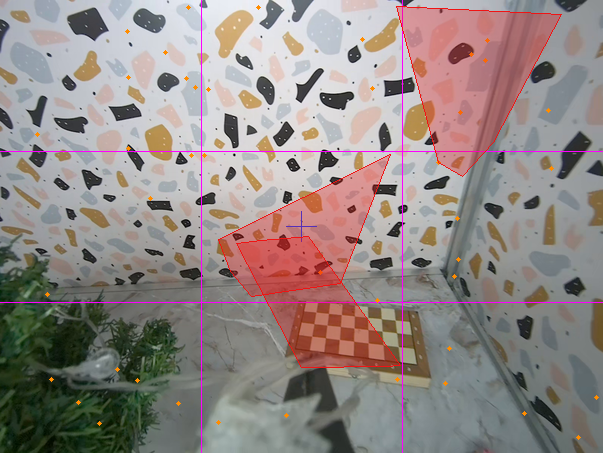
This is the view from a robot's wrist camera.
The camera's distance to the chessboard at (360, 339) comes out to 45.5 centimetres.
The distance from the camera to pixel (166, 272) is 68.6 centimetres.
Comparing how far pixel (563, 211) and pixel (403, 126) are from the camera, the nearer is pixel (563, 211).
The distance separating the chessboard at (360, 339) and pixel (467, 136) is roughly 41.0 centimetres.
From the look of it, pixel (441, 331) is 48.5 centimetres from the camera.
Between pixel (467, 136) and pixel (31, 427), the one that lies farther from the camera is pixel (467, 136).
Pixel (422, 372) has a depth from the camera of 40.1 centimetres.
